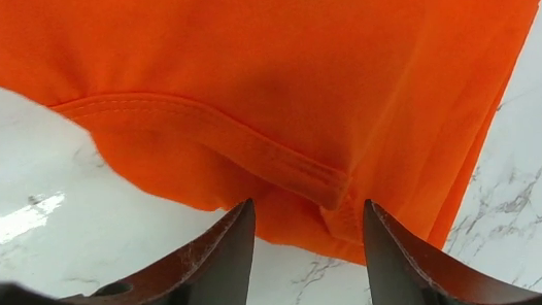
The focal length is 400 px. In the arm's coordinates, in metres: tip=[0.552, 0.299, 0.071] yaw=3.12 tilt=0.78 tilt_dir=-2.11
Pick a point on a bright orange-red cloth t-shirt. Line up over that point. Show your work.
Bright orange-red cloth t-shirt: at (310, 64)
Going straight down, the gripper lands at: (290, 202)
Error right in the picture ≈ 0.005 m
Error up in the picture ≈ 0.054 m
Picture right, in the arm's axes = (cos(yaw), sin(yaw)) = (cos(3.12), sin(3.12)) = (-1.000, 0.022)
Picture up, in the arm's axes = (-sin(yaw), cos(yaw)) = (-0.022, -1.000)
Move = error right * picture right + error up * picture up = 0.005 * (-1.000, 0.022) + 0.054 * (-0.022, -1.000) = (-0.006, -0.054) m
Goal = tip + move = (0.552, 0.299) + (-0.006, -0.054) = (0.546, 0.245) m
Length of the move = sqrt((-0.006)^2 + (-0.054)^2) = 0.054 m
Already lined up (within 0.02 m)? 0.054 >= 0.02, so no
